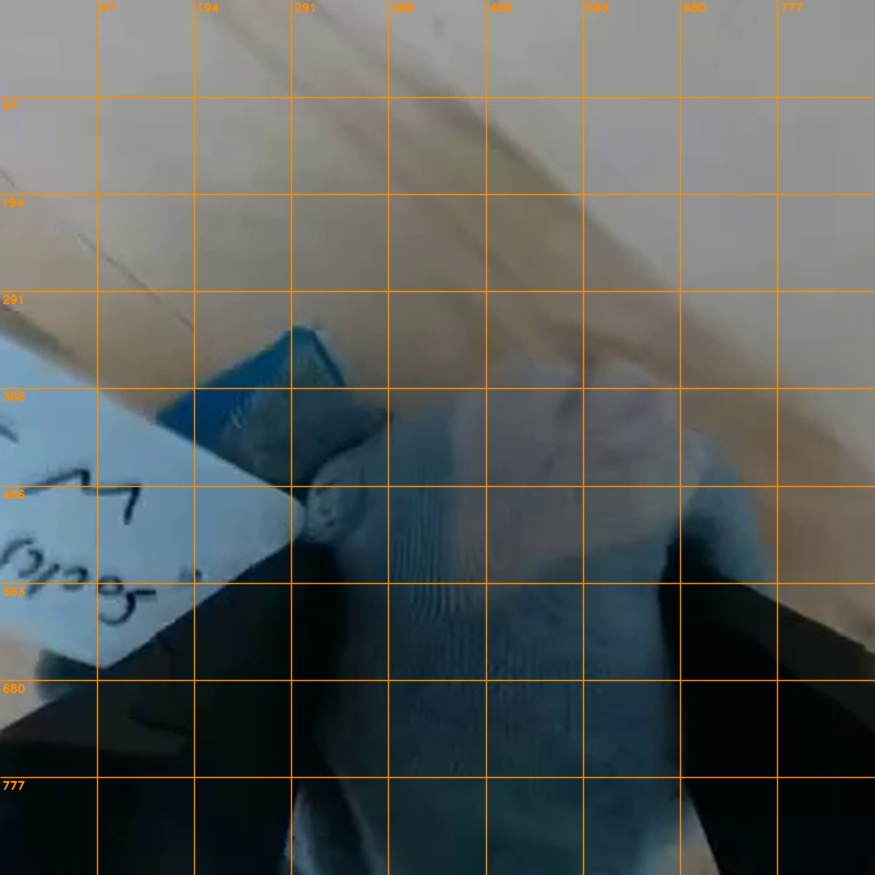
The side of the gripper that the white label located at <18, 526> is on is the left.
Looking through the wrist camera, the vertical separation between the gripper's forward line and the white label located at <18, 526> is 1.8 centimetres up.
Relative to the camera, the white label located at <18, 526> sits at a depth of 8.3 centimetres.
